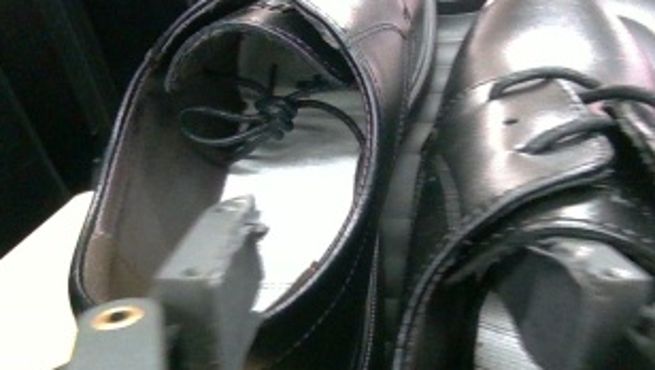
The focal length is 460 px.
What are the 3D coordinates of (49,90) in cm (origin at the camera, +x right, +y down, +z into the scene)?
(-71.3, -24.3, 121.7)

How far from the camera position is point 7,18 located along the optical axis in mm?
1096

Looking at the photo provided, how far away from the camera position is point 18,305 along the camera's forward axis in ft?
1.298

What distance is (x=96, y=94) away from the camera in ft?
4.168

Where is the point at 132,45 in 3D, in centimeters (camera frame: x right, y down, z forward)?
(-52.4, -37.5, 127.6)

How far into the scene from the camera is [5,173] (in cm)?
111.6

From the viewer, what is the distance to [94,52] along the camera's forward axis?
4.144 feet

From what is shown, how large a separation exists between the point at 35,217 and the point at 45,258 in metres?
0.896

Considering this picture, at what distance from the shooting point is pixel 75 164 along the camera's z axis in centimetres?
129.8

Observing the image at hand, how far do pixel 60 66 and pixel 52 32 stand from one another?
3.34 inches

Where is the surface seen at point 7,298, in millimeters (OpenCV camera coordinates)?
(-277, 99, 402)

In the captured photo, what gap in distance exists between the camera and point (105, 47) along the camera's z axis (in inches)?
50.70

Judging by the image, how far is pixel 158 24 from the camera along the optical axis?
122.8 centimetres

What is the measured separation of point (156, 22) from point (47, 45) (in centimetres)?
27.4

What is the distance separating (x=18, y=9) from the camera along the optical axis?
111.8 cm
